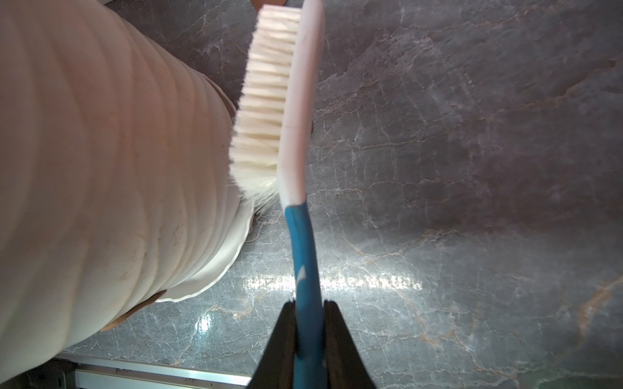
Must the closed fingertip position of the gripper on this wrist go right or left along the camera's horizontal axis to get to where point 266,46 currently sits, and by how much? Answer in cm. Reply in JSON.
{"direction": "left", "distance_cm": 1.8}

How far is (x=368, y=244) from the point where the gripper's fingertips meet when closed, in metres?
0.10

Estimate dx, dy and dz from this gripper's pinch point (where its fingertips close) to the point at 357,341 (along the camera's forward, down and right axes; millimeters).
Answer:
(95, 71, 42)

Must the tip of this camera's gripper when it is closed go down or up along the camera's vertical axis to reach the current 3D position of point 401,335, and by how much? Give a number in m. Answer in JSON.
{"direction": "down", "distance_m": 0.061}

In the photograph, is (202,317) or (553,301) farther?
(202,317)

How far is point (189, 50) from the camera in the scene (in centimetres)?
23.0

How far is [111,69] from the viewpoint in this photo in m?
0.09

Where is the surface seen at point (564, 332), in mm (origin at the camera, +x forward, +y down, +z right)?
(154, 93, 182)

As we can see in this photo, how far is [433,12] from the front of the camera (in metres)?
0.17

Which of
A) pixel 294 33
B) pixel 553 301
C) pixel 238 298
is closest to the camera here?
pixel 294 33

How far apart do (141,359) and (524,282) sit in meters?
0.38

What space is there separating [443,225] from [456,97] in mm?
94

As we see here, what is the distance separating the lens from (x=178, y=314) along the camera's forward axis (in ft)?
0.78

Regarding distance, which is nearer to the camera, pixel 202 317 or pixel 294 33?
pixel 294 33

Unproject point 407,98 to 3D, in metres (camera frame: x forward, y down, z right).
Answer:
(0.177, -0.071, 0.081)

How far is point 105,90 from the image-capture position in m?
0.09

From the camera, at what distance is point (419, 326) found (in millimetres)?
178

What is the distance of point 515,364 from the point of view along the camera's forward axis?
162 mm

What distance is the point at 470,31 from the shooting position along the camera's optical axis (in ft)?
0.55

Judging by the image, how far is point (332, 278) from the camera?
0.20 metres

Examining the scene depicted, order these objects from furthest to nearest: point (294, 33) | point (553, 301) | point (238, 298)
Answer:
point (238, 298) → point (553, 301) → point (294, 33)

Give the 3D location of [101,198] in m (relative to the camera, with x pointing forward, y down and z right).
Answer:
(0.085, 0.002, -0.080)

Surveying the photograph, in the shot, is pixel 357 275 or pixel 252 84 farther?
pixel 357 275

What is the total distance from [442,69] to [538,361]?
0.702 ft

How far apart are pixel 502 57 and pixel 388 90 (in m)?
0.08

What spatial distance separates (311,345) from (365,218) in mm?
127

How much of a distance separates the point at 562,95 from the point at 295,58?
197 millimetres
